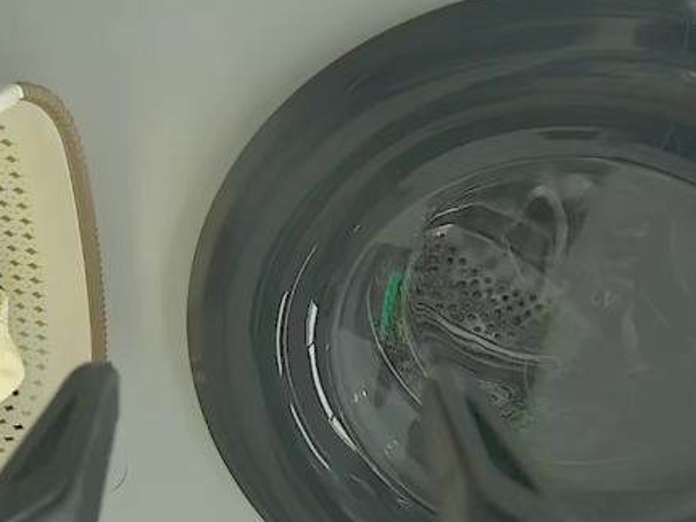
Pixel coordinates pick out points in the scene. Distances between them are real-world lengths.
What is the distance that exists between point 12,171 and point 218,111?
0.148 metres

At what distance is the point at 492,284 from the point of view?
0.560 metres

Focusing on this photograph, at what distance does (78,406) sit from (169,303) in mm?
495

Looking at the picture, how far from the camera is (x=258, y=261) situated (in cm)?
51.4

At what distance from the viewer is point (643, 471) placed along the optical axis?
567 millimetres

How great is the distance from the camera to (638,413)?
56.0 centimetres

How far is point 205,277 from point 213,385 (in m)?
0.087

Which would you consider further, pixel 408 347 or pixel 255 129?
pixel 408 347

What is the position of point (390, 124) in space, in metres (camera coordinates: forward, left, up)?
(0.464, -0.023, 0.078)

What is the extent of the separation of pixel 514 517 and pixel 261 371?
18.77 inches

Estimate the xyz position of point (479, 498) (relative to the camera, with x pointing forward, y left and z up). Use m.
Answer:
(0.088, -0.014, -0.026)

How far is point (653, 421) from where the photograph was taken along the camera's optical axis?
558 millimetres

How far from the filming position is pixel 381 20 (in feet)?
1.495

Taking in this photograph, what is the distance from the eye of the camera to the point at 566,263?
53.8 centimetres

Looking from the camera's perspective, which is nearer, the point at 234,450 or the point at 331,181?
the point at 331,181

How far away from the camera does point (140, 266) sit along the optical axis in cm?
57.4

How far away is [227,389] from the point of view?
0.560 metres

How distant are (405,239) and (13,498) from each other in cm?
46.5

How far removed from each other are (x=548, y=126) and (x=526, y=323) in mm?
160

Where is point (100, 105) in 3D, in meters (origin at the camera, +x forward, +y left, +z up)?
(0.524, 0.167, 0.104)
